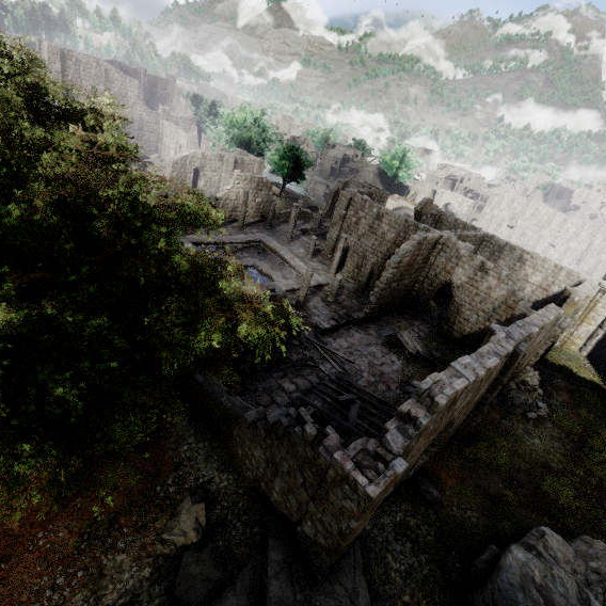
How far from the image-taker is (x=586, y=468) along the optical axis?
16958mm

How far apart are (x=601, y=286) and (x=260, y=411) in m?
29.7

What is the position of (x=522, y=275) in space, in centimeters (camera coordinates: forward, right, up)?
(3043, 2012, 249)

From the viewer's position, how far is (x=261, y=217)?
39379mm

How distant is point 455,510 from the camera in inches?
539

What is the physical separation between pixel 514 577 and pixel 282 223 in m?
36.0

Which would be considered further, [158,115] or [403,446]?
[158,115]

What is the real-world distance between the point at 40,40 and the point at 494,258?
6280 centimetres

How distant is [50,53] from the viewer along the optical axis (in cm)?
4492

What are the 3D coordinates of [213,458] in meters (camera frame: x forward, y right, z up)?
(13.88, -3.57, -6.27)

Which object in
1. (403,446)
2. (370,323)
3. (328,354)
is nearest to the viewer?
(403,446)

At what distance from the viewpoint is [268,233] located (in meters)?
36.1

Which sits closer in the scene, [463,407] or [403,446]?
[403,446]

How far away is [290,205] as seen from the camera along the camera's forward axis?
54.9m

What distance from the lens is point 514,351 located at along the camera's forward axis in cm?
1372

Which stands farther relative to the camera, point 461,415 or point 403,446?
point 461,415

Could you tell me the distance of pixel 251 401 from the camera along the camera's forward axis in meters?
16.3

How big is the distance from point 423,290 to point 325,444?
831 inches

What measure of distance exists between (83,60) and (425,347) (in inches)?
2243

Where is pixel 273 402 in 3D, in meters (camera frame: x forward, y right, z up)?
(16.61, -1.40, -4.85)

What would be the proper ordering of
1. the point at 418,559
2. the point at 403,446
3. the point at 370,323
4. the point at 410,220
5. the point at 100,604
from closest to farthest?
the point at 403,446, the point at 100,604, the point at 418,559, the point at 370,323, the point at 410,220

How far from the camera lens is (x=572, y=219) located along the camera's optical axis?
57400mm

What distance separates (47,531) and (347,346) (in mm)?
16287
